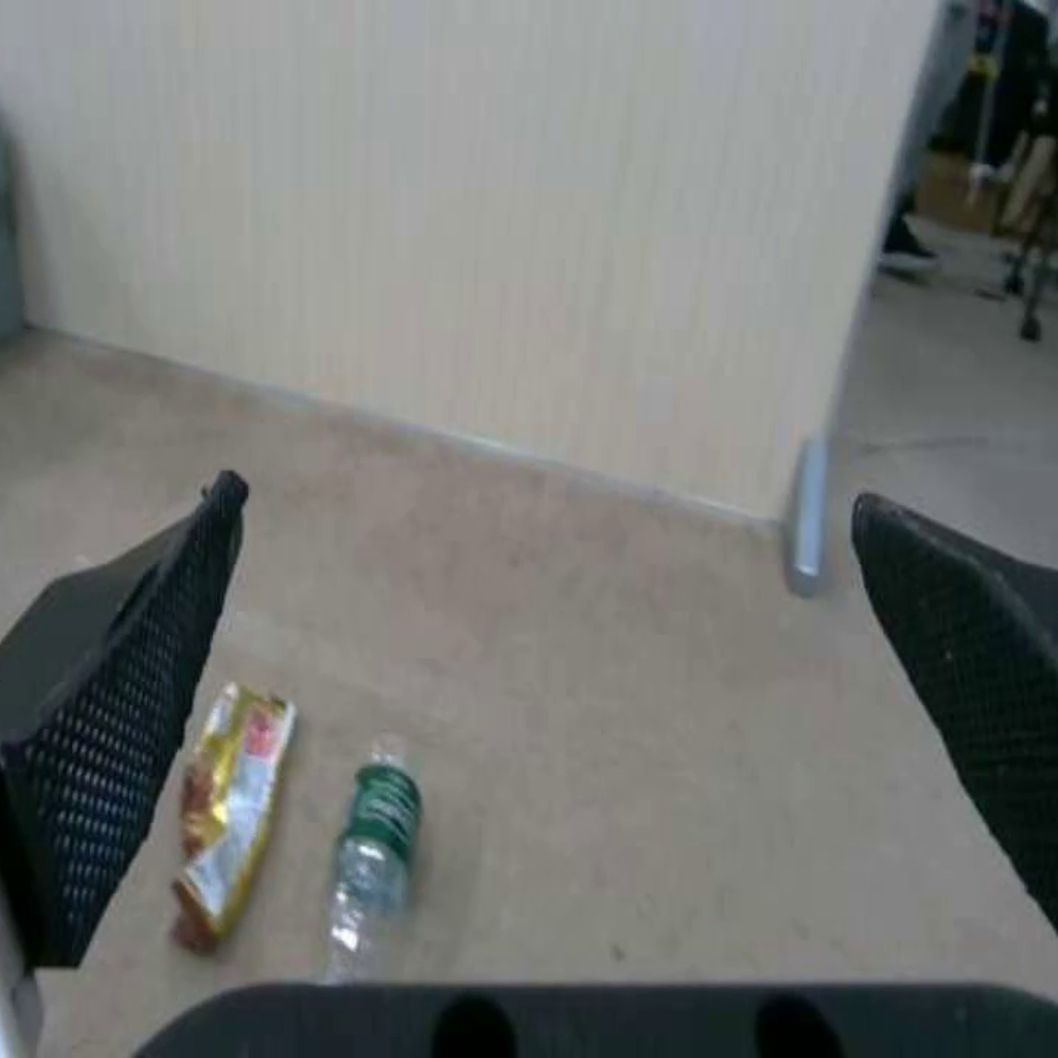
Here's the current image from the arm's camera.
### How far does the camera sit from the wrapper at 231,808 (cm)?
That's 57.9 cm.

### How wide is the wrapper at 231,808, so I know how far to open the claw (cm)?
About 7.2 cm.

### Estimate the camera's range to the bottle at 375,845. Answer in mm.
521 mm from the camera.

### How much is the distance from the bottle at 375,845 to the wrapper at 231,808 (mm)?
It's about 139 mm.

